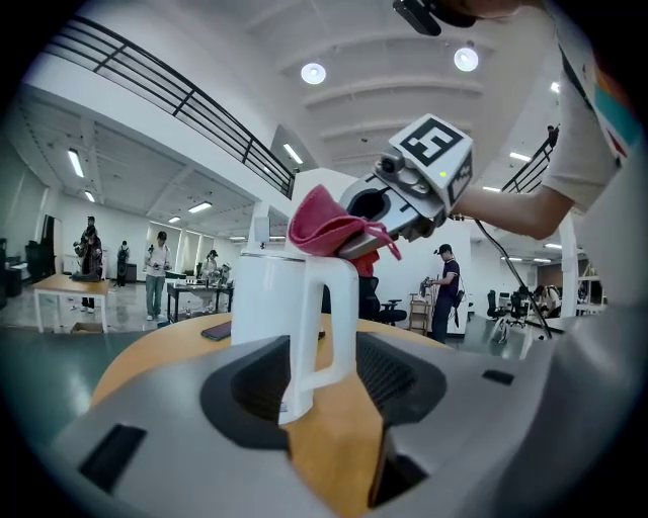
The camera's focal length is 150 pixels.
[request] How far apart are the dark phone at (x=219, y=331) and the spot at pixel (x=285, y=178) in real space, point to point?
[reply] about 4.56 m
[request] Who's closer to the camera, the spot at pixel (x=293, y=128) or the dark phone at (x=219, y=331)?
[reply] the dark phone at (x=219, y=331)
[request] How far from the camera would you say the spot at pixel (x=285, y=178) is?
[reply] about 4.08 m
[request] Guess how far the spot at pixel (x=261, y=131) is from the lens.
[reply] about 2.94 m
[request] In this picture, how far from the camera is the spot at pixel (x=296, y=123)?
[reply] about 3.74 m
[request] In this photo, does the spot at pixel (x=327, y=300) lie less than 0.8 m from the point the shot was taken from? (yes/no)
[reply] no
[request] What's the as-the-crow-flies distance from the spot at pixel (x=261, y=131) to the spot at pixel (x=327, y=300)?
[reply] about 4.14 m
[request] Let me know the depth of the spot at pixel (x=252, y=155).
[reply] about 2.72 m
